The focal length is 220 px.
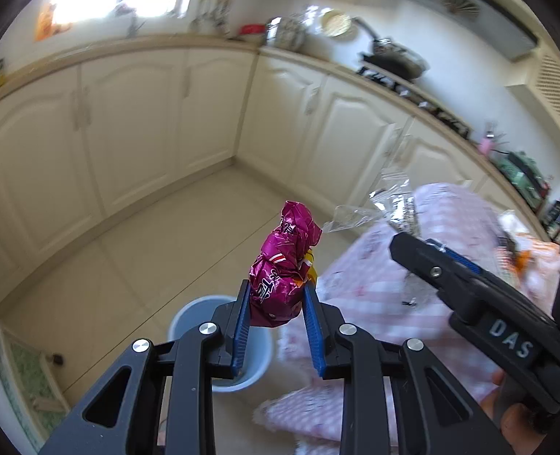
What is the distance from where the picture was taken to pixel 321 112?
0.919 meters

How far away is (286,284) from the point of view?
10.9 centimetres

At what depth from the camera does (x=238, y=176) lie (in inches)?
52.38

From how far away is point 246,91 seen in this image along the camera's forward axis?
1.042m

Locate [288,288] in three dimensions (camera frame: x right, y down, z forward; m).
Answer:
(0.004, 0.030, 0.109)

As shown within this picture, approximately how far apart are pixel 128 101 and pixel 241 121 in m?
0.715

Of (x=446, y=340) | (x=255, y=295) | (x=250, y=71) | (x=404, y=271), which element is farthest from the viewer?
(x=250, y=71)

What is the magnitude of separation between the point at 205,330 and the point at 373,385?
6.1cm

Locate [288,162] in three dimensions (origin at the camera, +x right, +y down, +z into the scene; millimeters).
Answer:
(45, -347, 1166)

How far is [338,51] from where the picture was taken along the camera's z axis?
1117 mm

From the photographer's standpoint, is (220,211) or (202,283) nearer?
(202,283)

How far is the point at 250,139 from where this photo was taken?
1220 millimetres

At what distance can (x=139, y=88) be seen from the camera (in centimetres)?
56.5

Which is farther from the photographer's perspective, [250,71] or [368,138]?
[250,71]

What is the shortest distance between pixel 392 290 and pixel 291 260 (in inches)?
6.15

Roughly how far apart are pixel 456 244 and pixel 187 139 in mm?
1077

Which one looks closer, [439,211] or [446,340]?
[446,340]

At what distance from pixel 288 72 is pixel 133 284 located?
1139mm

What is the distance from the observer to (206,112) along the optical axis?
0.926 metres

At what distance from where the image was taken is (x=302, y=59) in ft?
2.659

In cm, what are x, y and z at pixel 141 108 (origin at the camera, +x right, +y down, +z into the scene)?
(-50.9, -44.1, 62.8)

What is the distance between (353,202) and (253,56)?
90.9 cm

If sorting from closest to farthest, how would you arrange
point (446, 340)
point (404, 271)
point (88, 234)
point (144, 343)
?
1. point (144, 343)
2. point (446, 340)
3. point (404, 271)
4. point (88, 234)
